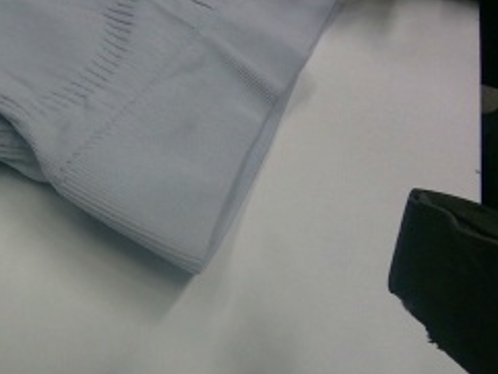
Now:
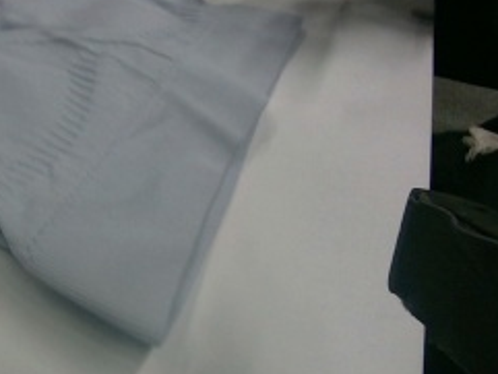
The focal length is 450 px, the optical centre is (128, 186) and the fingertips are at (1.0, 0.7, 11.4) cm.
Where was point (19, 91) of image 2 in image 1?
[54, 30]
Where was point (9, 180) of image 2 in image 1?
[42, 106]
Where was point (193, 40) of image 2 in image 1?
[230, 0]
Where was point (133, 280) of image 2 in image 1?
[172, 207]
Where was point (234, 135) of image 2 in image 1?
[274, 86]
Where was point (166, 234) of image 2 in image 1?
[204, 172]
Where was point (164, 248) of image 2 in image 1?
[202, 185]
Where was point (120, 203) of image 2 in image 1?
[157, 138]
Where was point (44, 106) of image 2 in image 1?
[79, 44]
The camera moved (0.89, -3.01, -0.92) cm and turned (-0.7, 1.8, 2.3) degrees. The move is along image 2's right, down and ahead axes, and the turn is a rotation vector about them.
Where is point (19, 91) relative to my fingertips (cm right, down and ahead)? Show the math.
Same point in image 1: (54, 30)
Lens distortion: small
Without the rotation = (54, 30) rotated by (0.7, -1.8, -2.3) degrees = (33, 26)
Disparity in y = 26 - 91 = -65 px
Pixels from centre = 26 - 186 = -160 px
Depth = (focal length * move down - pixels from centre * move ahead) / disparity = (450 * (-3.01) - (-160) * (-0.92)) / (-65) = (-1354.5 - 147.2) / (-65) = -1501.7 / (-65) = 23.1 cm
Right of the camera = (x - centre x) * depth / focal length = (19 - 128) * 23.1 / 450 = -5.6 cm
Down from the camera = (y - centre y) * depth / focal length = (91 - 186) * 23.1 / 450 = -4.9 cm
From the fingertips = (right, down, depth) - fingertips = (-5.6, -4.9, 23.1) - (1.0, 0.7, 11.4) = (-6.6, -5.6, 11.7) cm
Would closing now pinch that exact spot? no
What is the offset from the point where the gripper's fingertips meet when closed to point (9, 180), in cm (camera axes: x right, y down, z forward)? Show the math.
Same point in image 1: (42, 106)
Lens distortion: small
Without the rotation = (42, 106) rotated by (0.7, -1.8, -2.3) degrees = (24, 104)
Disparity in y = 104 - 180 = -76 px
Pixels from centre = 104 - 186 = -82 px
Depth = (focal length * move down - pixels from centre * move ahead) / disparity = (450 * (-3.01) - (-82) * (-0.92)) / (-76) = (-1354.5 - 75.44) / (-76) = -1429.94 / (-76) = 18.8 cm
Right of the camera = (x - centre x) * depth / focal length = (9 - 128) * 18.8 / 450 = -5.0 cm
Down from the camera = (y - centre y) * depth / focal length = (180 - 186) * 18.8 / 450 = -0.3 cm
From the fingertips = (right, down, depth) - fingertips = (-5.0, -0.3, 18.8) - (1.0, 0.7, 11.4) = (-6.0, -1.0, 7.4) cm
Would closing now pinch that exact spot? no
